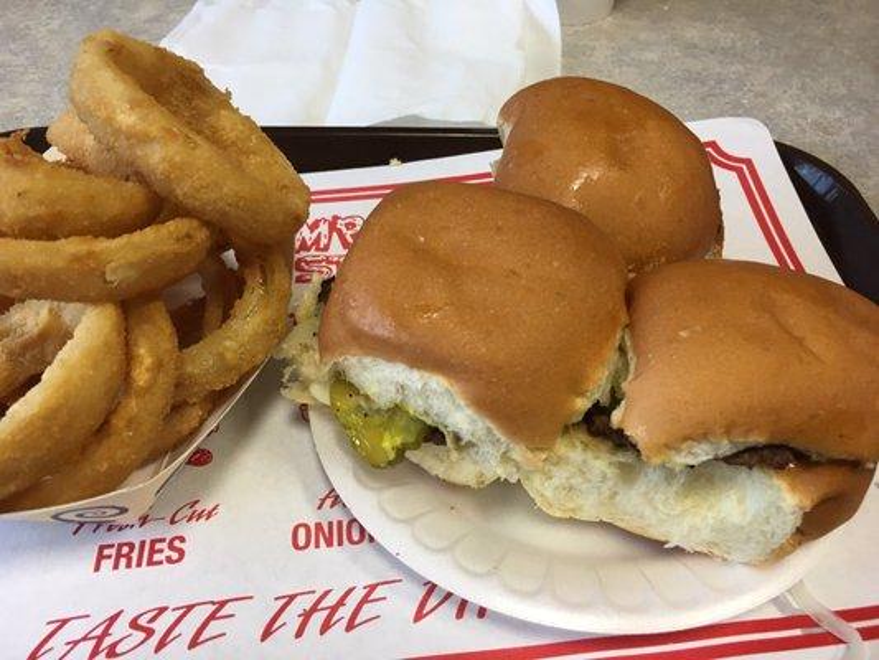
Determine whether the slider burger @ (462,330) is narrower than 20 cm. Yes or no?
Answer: Yes.
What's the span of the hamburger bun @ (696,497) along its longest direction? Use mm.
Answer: 82 mm.
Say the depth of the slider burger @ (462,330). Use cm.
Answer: 31.1 cm.
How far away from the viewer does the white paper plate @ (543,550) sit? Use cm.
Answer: 33.7 cm.
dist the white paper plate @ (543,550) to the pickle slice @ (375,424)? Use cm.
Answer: 5.5 cm.
